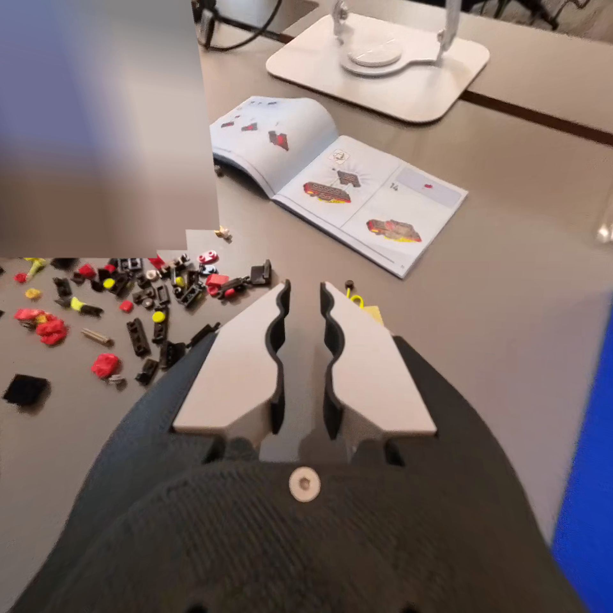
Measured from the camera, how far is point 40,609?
0.128ft

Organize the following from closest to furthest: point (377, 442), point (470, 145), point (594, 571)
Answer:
point (377, 442) → point (594, 571) → point (470, 145)

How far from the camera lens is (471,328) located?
172 mm

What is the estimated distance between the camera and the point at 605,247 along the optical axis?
0.621 feet

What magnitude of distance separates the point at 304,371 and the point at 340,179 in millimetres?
172

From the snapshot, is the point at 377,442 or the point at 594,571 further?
the point at 594,571

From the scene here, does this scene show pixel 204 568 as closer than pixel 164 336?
Yes

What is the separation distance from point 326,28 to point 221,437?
1.602 feet

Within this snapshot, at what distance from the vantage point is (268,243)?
0.213 m

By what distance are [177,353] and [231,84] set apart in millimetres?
328

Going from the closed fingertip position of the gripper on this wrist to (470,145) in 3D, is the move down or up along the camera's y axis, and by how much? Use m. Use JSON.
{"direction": "up", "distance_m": 0.138}

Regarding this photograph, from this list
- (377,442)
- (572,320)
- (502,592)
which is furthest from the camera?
(572,320)

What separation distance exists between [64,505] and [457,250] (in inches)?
11.97

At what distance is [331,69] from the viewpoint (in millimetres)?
303

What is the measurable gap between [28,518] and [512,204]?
391 millimetres

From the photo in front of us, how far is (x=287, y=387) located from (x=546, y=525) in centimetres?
14.9

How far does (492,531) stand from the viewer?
4.4 cm

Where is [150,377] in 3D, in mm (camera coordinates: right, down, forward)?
(-104, 48, 172)

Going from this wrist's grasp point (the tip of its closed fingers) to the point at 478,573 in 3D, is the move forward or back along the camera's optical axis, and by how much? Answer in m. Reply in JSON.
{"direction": "back", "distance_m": 0.113}

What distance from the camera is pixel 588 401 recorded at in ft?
0.490

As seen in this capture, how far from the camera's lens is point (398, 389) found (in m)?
0.074

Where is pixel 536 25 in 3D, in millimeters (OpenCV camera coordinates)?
(1396, -1706, 1559)

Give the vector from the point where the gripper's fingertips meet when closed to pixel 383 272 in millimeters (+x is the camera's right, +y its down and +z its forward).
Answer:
(58, -11, 42)

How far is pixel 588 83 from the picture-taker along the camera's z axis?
0.875 ft

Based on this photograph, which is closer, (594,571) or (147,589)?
(147,589)

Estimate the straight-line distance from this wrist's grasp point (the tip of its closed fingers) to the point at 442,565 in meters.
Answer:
0.127

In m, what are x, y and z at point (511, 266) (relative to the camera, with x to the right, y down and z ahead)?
(0.151, -0.029, 0.189)
